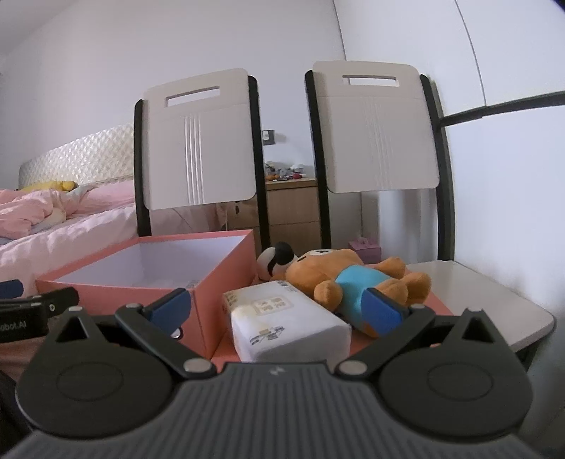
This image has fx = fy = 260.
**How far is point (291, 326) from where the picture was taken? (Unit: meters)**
Relative to the camera, point (291, 326) sits at a depth of 0.210 m.

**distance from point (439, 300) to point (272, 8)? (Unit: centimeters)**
In the real scene, point (439, 300) and point (272, 8) are separated by 176.7 cm, point to point.

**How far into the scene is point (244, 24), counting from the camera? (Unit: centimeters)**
The distance between the lens and point (244, 24) is 126.4 cm.

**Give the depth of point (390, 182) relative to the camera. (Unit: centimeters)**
From the viewpoint of this photo, point (390, 182) is 56.2 cm away.

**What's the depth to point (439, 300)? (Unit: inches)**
Point (439, 300) appears at a camera distance of 12.6 in.

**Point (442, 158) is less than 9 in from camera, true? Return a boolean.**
false

